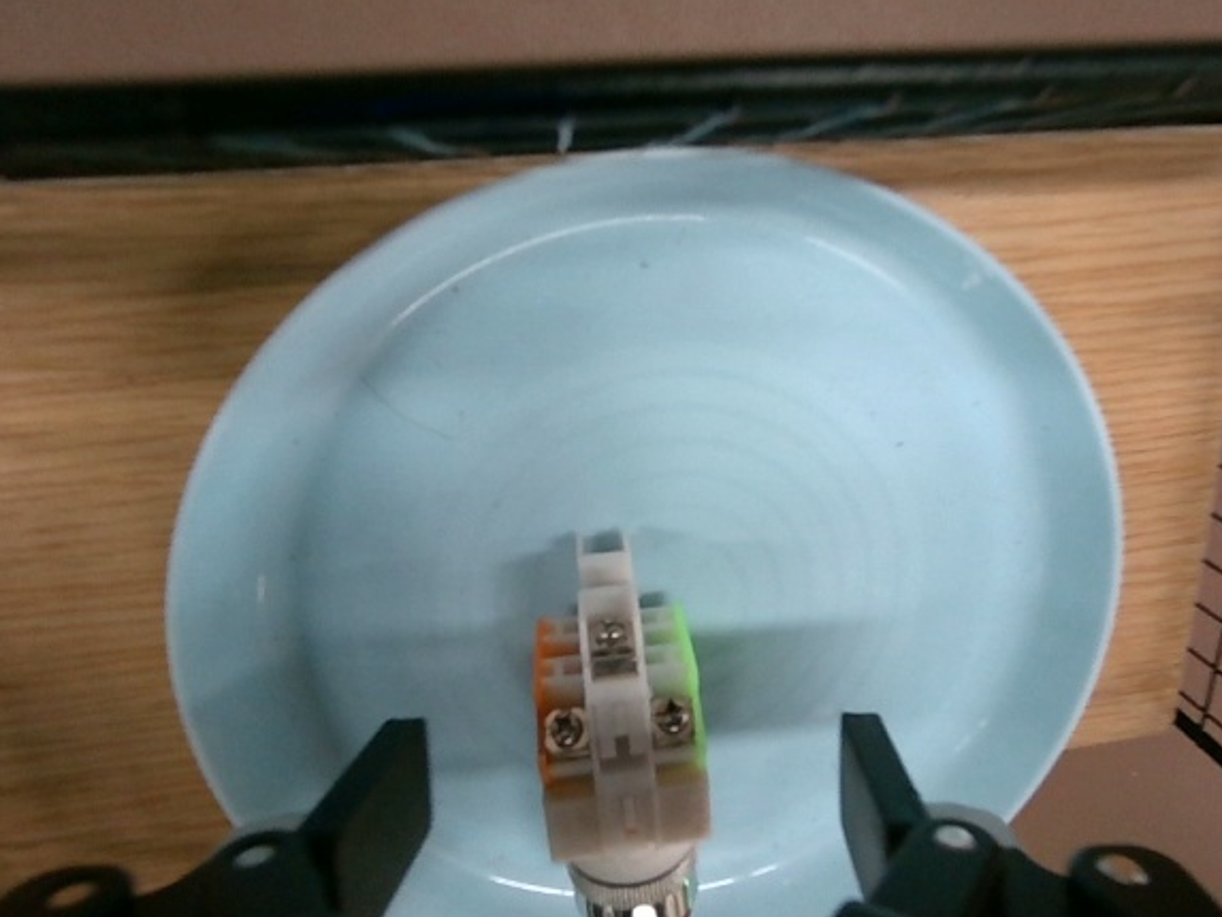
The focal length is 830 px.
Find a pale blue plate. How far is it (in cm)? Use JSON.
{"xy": [640, 384], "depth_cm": 16.5}
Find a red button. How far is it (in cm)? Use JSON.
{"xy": [615, 706], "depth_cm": 14.2}
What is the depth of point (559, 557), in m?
0.174
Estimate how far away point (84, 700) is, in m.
0.166
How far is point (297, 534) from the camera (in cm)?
15.8
